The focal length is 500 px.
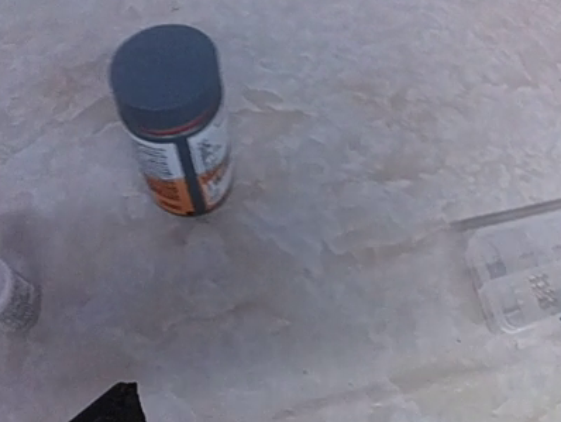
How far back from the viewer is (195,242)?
292mm

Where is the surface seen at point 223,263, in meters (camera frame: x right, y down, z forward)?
(-0.033, 0.030, 0.287)

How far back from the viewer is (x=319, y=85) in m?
0.35

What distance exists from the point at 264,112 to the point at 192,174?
0.10m

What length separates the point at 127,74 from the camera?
209 mm

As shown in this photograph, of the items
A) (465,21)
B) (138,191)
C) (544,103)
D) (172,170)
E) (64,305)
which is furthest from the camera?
(465,21)

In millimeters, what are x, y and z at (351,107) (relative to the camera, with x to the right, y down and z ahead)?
(49, -71, 339)

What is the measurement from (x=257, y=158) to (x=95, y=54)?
158mm

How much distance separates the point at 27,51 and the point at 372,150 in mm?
283

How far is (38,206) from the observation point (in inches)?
11.70

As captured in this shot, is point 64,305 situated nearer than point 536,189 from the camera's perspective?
Yes

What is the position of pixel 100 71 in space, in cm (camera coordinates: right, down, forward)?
(-13.6, -10.0, 34.7)

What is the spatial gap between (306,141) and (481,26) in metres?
0.20

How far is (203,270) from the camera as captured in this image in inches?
11.20

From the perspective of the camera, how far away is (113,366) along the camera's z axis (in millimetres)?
258

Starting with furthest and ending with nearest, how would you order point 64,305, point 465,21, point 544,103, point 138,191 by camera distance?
point 465,21
point 544,103
point 138,191
point 64,305

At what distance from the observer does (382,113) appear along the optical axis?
13.29 inches

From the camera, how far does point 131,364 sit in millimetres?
259

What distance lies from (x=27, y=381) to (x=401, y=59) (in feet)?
1.11

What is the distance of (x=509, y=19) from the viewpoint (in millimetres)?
393

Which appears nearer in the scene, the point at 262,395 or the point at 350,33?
the point at 262,395

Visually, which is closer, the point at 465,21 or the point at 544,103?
the point at 544,103

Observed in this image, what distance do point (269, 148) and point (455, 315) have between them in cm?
15.6
